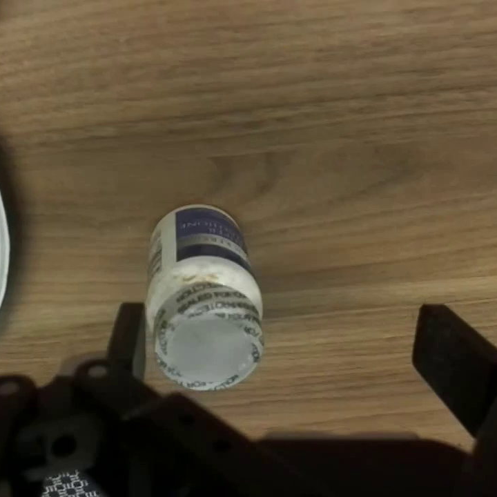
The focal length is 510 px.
In this picture, how far from the camera is the white bottle at pixel 203,306?
About 17.8 cm.
10 cm: is the white bottle at pixel 203,306 wider than that? (Y/N)
N.
